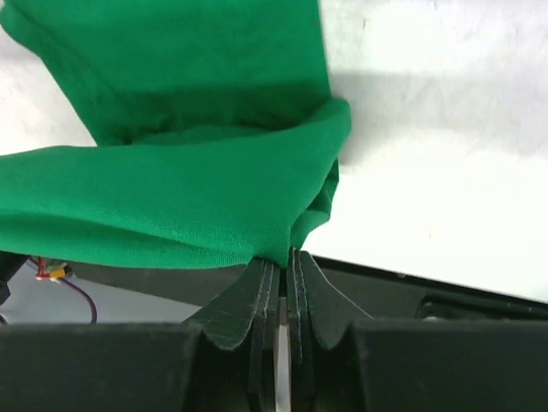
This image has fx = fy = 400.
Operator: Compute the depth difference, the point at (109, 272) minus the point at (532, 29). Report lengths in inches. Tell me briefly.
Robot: About 13.3 inches.
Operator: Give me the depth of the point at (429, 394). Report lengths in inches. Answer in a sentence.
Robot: The camera is 1.1 inches from the point at (429, 394).
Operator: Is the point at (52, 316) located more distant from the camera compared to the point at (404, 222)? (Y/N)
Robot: Y
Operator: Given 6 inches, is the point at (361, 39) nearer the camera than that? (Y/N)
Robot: N
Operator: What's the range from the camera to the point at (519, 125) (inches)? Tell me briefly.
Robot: Estimated at 9.3 inches.
